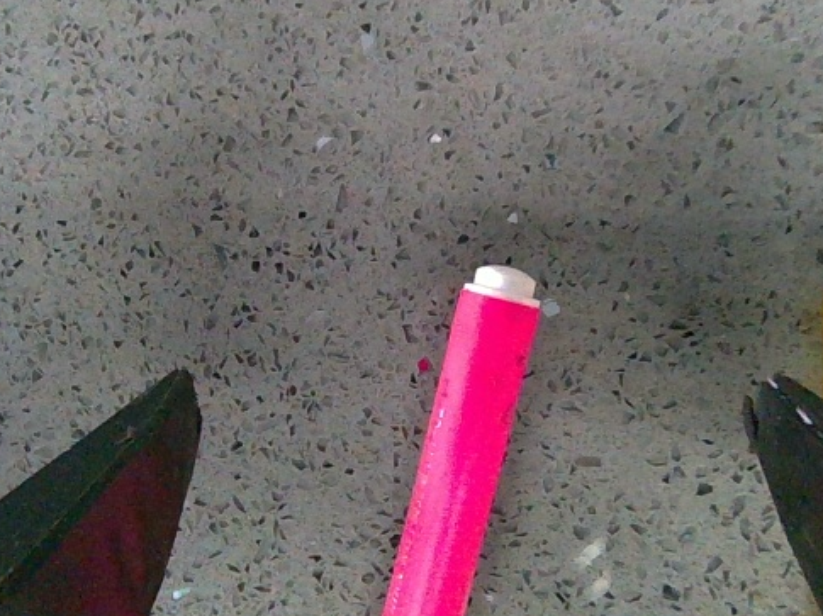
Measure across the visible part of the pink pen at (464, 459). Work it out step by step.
Physical size ≈ 1.5 cm
Edges: (424, 449), (501, 468)
Size in the image = √((501 − 424)² + (468 − 449)²) = 79 px
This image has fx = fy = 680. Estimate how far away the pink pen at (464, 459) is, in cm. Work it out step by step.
Distance = focal length × physical size ÷ size in the image = 680 × 1.5 ÷ 79 = 12.9 cm
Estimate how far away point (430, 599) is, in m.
0.126
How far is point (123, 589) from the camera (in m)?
0.079
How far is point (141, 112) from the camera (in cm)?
15.6
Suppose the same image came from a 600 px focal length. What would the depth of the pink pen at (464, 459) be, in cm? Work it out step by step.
Distance = focal length × physical size ÷ size in the image = 600 × 1.5 ÷ 79 = 11.4 cm
